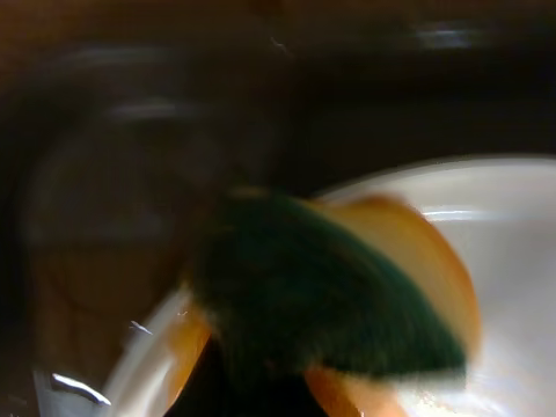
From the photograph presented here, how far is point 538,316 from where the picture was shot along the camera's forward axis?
0.107 metres

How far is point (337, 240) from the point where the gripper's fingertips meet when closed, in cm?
3.5

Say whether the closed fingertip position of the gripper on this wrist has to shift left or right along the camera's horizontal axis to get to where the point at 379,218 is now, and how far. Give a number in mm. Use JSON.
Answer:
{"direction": "right", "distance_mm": 34}

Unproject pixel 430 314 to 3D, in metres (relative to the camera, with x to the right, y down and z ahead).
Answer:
(0.041, 0.029, 0.104)

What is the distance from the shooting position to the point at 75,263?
0.332 ft

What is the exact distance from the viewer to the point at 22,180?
0.319 feet

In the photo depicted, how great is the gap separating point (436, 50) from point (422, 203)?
0.038m

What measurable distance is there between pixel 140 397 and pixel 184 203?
58mm

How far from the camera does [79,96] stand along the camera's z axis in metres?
0.095

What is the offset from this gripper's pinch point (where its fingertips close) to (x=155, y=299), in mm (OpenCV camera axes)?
(-26, -8, 8)

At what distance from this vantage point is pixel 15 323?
0.338 ft

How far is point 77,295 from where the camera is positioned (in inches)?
4.03

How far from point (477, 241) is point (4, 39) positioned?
13.5 cm

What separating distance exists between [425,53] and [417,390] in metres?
0.091

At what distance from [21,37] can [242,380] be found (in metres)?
0.100

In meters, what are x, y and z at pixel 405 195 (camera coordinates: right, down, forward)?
(0.033, -0.003, 0.100)

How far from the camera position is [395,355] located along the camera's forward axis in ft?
0.346

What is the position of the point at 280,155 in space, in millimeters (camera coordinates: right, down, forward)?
(1, -14, 99)

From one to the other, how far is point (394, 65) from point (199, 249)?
68 mm

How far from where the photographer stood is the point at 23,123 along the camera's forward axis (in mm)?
95

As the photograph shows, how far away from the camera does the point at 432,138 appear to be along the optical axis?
0.100 metres
